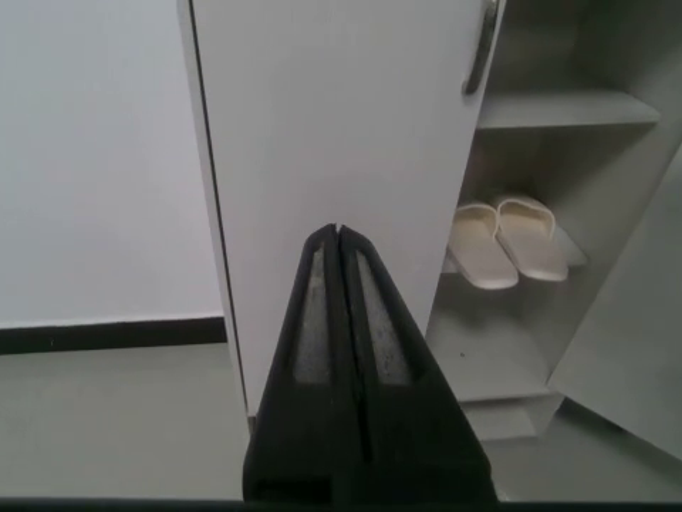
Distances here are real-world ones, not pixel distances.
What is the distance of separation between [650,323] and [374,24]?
46.1cm

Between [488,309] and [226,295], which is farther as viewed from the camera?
[488,309]

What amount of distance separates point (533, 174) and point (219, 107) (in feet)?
1.78

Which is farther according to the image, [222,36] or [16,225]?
[16,225]

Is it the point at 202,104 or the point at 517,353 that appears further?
the point at 517,353

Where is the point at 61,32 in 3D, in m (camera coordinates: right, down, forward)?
(-0.326, -0.262, 0.522)

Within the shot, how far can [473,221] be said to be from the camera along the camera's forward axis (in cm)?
63.2

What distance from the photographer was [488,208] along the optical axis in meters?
0.62

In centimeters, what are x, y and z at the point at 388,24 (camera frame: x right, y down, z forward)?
(3.3, -16.4, 33.8)

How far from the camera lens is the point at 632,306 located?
0.56 metres

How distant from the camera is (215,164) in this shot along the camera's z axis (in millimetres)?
376

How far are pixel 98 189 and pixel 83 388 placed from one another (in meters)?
0.36

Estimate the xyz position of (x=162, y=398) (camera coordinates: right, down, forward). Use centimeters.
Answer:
(-30.4, 24.3, 77.1)

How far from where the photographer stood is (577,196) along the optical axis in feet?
2.07

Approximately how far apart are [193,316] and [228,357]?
0.323 feet

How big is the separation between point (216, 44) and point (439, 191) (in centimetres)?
22.8

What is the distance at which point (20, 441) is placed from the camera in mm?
701

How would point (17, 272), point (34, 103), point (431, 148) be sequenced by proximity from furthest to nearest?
point (17, 272) > point (34, 103) > point (431, 148)

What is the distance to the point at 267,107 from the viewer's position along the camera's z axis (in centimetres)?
35.7

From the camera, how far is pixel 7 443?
0.70 metres

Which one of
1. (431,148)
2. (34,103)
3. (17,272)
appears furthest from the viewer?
(17,272)

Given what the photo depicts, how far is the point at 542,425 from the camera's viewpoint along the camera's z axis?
74.8 cm

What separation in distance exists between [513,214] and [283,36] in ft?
1.40
